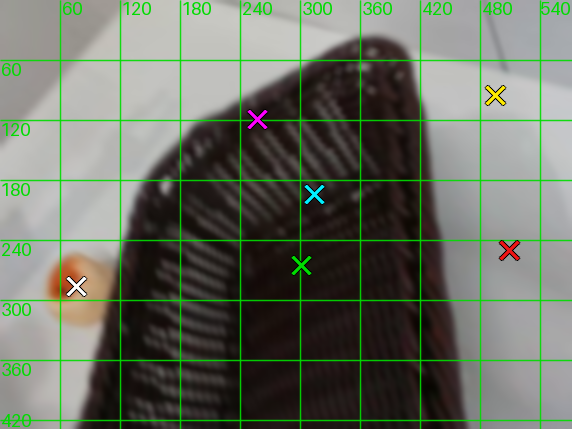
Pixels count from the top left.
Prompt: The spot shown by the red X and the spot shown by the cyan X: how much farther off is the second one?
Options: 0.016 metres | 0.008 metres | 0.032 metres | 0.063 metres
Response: 0.063 metres

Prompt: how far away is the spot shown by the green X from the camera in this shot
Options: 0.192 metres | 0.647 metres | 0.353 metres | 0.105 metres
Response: 0.353 metres

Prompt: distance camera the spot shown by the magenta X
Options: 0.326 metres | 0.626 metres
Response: 0.326 metres

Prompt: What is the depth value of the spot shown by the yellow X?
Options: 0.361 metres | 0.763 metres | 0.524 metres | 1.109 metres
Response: 0.361 metres

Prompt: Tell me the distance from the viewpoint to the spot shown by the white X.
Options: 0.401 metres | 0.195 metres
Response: 0.401 metres

